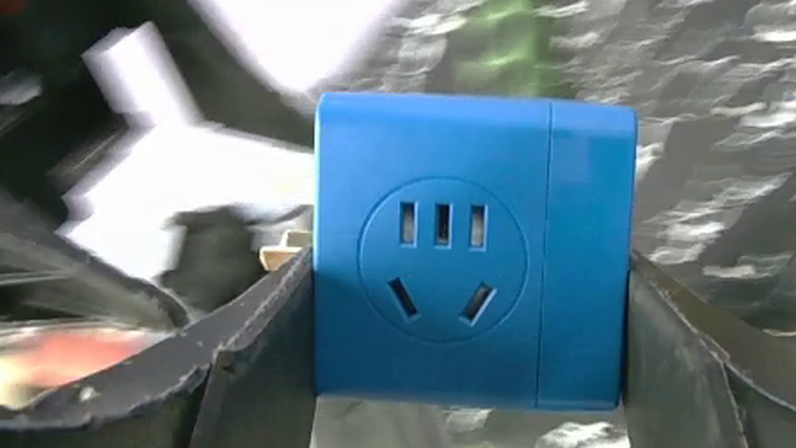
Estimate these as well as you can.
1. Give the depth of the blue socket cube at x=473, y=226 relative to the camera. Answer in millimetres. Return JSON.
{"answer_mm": 125}
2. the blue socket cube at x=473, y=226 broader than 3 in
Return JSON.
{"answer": false}
